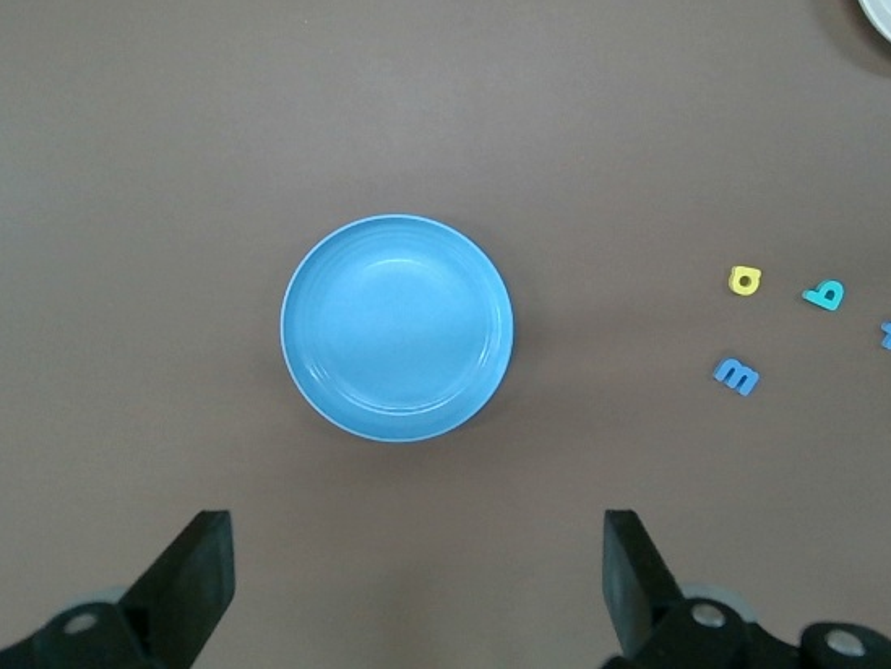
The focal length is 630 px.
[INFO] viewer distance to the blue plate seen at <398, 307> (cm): 55.2
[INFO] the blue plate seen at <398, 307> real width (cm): 19.6
